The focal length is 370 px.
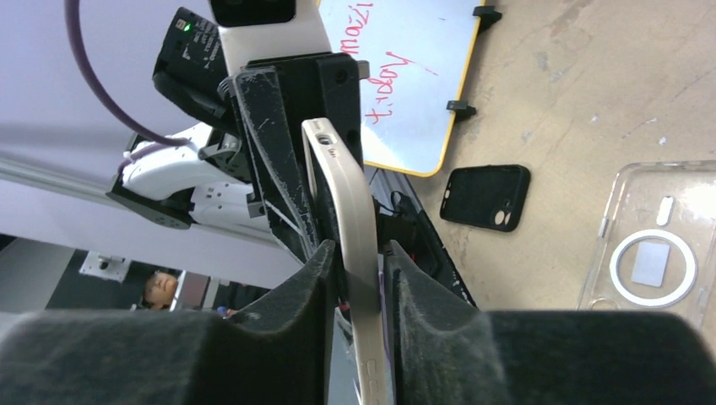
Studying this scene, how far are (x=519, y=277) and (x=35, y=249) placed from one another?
4.110 metres

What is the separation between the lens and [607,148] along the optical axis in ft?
1.026

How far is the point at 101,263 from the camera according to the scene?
1128 millimetres

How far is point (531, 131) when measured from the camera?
0.408m

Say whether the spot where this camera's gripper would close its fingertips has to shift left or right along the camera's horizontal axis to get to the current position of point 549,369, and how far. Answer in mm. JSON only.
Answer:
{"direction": "right", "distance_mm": 18}

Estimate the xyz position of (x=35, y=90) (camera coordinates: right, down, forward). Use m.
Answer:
(-0.602, -0.216, 0.663)

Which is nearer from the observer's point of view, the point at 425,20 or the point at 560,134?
the point at 560,134

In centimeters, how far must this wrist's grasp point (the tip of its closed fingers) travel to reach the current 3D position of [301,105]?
9.2

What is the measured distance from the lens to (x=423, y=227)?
563mm

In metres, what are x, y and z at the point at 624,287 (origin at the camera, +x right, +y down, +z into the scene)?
(0.191, 0.058, 0.267)

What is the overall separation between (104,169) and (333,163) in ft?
2.703

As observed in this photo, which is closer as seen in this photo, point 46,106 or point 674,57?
point 674,57

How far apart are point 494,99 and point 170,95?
0.396 metres

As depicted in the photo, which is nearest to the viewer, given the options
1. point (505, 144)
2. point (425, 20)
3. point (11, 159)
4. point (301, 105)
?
point (301, 105)

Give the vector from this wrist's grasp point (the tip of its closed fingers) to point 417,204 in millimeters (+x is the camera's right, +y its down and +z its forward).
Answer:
(90, -22, 467)

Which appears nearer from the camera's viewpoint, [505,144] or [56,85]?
[505,144]

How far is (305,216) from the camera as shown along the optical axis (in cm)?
18.2

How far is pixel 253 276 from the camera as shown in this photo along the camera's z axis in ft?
3.584

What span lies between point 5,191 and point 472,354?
4.119 feet

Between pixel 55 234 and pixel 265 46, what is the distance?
3.776ft

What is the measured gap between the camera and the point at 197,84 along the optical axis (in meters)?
0.253

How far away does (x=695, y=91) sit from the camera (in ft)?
0.855

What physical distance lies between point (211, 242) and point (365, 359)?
3.146 feet

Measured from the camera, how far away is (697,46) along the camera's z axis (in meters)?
0.267

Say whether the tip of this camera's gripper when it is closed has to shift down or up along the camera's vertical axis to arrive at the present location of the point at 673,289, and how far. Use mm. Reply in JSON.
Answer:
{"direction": "down", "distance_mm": 38}

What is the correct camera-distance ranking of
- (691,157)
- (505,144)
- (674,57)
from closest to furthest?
(691,157) < (674,57) < (505,144)

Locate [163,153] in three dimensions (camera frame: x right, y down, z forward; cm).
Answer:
(-22.7, -6.2, 40.9)
